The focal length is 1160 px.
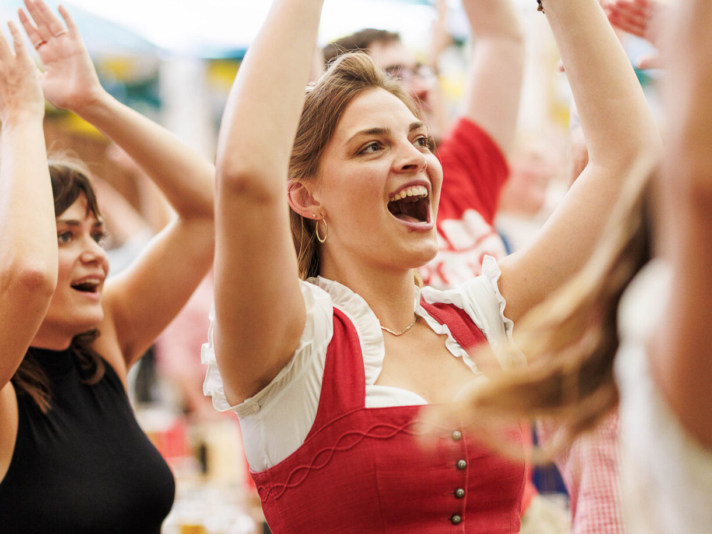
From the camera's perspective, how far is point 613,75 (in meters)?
1.44

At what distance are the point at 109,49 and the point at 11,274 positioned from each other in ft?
16.0

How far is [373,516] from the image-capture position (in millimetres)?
1282

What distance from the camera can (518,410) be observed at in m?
0.83

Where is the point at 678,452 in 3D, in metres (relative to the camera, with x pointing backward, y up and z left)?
(-0.67, -0.11, -0.19)

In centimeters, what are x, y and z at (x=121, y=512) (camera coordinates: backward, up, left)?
(-181, -38, 37)

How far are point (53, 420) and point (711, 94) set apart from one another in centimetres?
143

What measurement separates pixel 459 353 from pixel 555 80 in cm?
709

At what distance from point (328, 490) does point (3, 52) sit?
98 cm

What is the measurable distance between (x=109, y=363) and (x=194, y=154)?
411mm

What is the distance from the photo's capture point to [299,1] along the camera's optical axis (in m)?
1.23

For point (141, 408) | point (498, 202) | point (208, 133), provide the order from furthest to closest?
point (208, 133) → point (141, 408) → point (498, 202)

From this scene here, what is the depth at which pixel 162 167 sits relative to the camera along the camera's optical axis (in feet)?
6.87

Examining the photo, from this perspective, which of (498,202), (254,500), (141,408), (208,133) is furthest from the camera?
(208,133)

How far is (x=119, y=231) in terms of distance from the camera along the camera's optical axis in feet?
20.8

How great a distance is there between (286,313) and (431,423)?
367 millimetres

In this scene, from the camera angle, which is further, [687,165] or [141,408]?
[141,408]

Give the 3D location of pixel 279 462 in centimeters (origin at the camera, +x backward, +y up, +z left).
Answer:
(-133, -22, 9)

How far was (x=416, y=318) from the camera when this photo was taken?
1499 mm

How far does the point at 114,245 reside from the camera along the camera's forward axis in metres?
6.52

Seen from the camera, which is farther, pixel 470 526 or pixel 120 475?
pixel 120 475

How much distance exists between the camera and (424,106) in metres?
2.51
